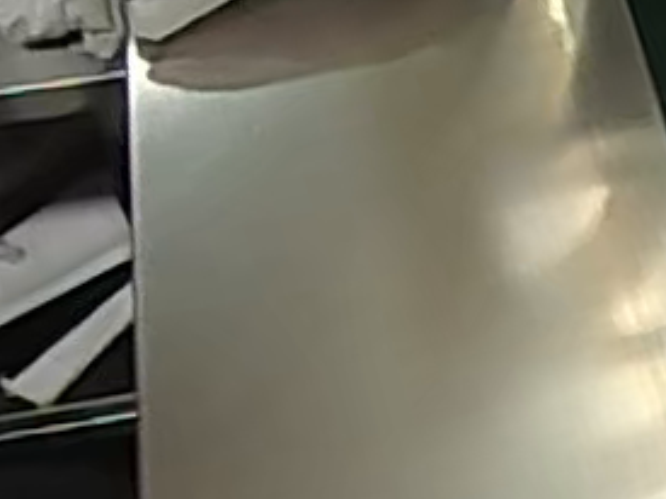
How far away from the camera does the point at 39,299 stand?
106.5cm

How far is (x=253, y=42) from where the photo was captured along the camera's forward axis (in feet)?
2.33

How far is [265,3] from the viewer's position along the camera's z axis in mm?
715

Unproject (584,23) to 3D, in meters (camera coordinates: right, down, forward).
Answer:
(0.148, -0.133, 0.837)

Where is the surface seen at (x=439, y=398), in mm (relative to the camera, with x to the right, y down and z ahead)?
(104, 144, 1413)

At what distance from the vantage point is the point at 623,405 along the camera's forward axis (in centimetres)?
134.1

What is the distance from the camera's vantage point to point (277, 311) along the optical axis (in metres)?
1.42

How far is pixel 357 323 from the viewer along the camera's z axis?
141.5cm

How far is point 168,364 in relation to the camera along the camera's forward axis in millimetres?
1463

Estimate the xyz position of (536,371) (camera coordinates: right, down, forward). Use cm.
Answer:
(19.1, 11.5, 135.8)

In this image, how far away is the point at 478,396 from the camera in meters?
1.39

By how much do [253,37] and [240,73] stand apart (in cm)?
2.1

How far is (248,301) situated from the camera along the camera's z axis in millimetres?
1421
